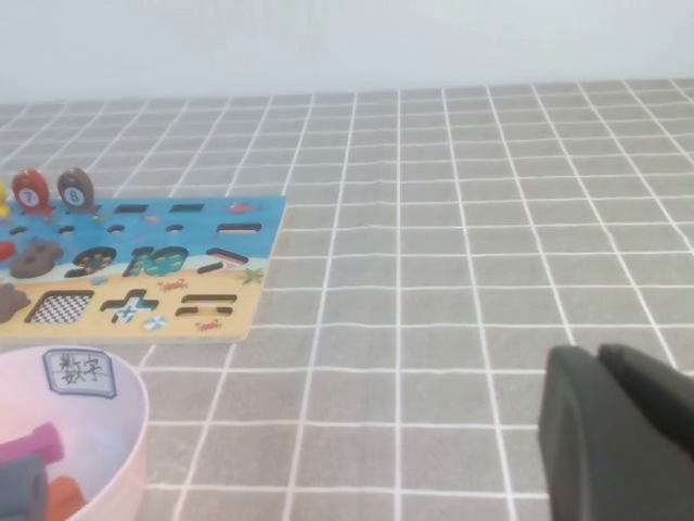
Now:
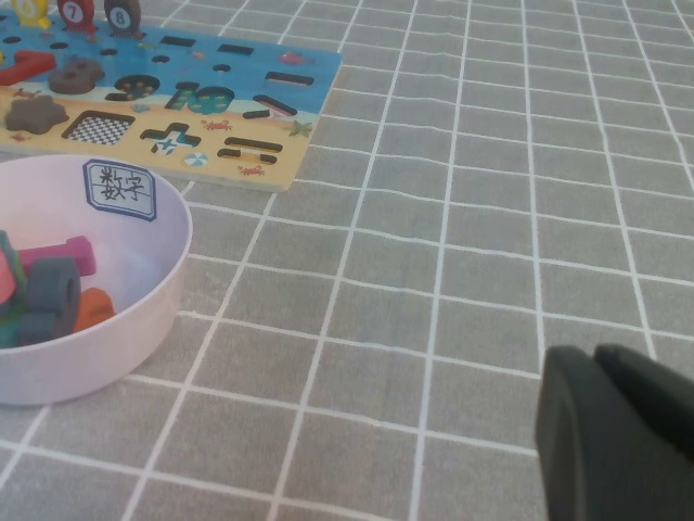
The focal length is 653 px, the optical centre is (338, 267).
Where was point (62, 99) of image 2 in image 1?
[23, 284]
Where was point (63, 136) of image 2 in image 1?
[26, 320]
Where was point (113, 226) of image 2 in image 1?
[76, 408]
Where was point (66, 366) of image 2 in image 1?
out of view
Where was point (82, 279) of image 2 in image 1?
[50, 468]
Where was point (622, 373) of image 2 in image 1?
on the gripper
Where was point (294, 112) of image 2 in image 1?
[245, 260]
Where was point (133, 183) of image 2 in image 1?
[92, 365]
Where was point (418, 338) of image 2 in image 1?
[384, 473]
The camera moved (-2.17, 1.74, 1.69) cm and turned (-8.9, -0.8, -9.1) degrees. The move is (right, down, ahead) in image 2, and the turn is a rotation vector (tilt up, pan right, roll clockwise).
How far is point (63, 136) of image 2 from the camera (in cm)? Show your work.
Same point in image 1: (26, 320)
Lens distortion: small
Without the rotation = (26, 320) rotated by (8.9, 0.8, 9.1) degrees = (39, 169)
Parallax in y = 169 - 136 = 33 px
Pixels from centre = 169 - 267 = -98 px
Depth = (focal length * move down - pixels from centre * move ahead) / parallax = (653 * 1.74 - (-98) * 1.69) / 33 = (1136.22 - (-165.62)) / 33 = 1301.84 / 33 = 39.4 cm
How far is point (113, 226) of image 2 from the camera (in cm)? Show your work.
Same point in image 1: (76, 408)
Lens distortion: small
Without the rotation = (76, 408) rotated by (8.9, 0.8, 9.1) degrees = (80, 263)
Parallax in y = 263 - 226 = 37 px
Pixels from centre = 263 - 267 = -4 px
Depth = (focal length * move down - pixels from centre * move ahead) / parallax = (653 * 1.74 - (-4) * 1.69) / 37 = (1136.22 - (-6.76)) / 37 = 1142.98 / 37 = 30.9 cm
